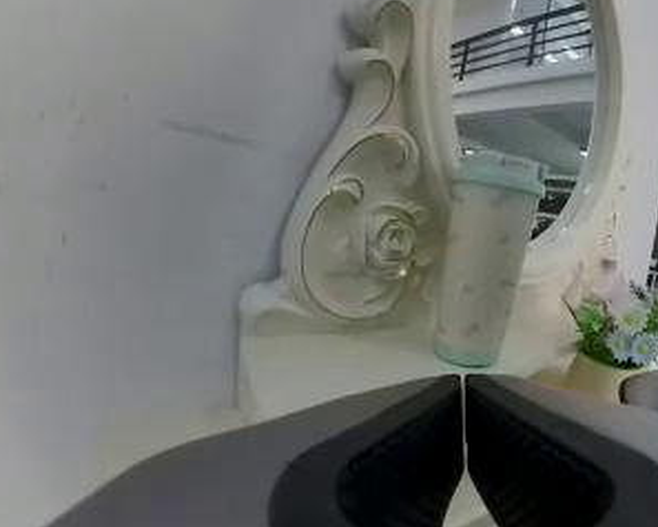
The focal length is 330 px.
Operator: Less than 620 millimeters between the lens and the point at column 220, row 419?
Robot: yes
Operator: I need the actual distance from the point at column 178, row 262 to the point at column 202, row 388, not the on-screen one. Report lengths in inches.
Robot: About 4.7 inches apart.
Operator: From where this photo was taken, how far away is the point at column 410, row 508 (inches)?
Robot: 3.2 inches or so.
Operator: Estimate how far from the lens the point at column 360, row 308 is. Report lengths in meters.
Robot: Looks like 0.332 meters.
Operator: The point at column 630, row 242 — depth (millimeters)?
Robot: The depth is 570 millimeters.
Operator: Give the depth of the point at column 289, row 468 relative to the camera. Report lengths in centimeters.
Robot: Approximately 6.8 centimeters.
